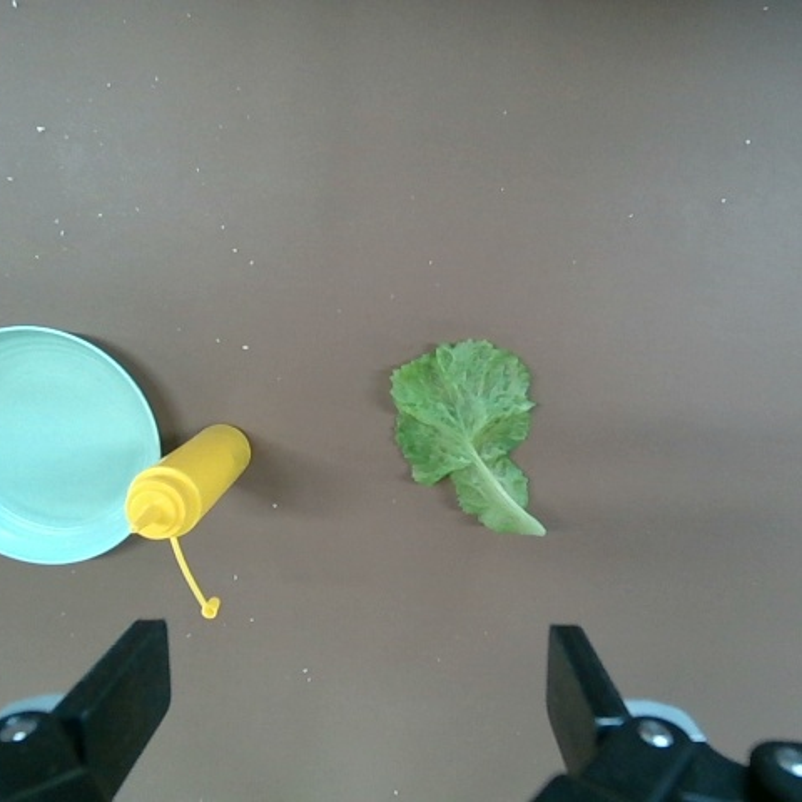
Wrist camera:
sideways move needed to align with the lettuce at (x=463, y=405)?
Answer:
right 59 millimetres
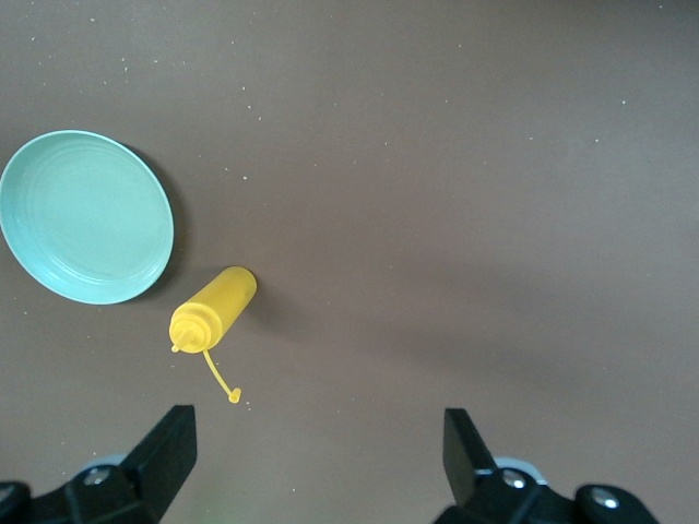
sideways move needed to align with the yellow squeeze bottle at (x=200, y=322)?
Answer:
left 121 millimetres
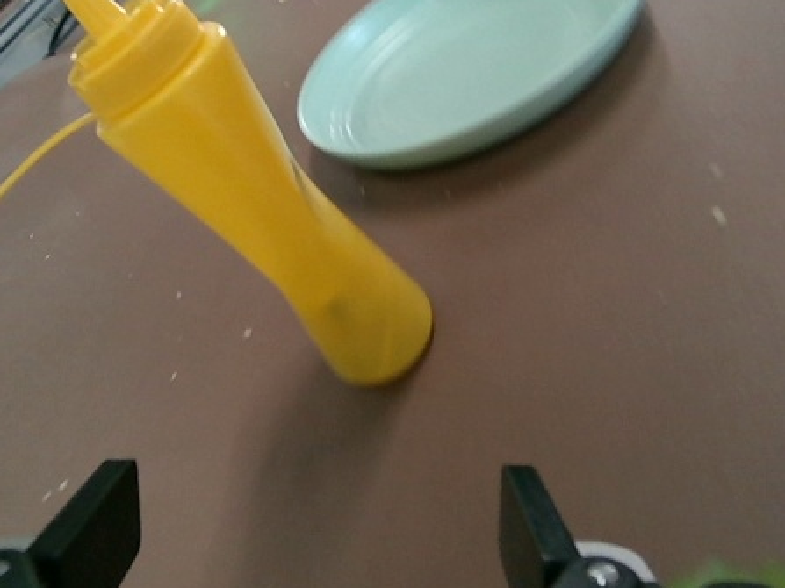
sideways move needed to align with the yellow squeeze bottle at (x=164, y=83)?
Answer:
left 42 millimetres
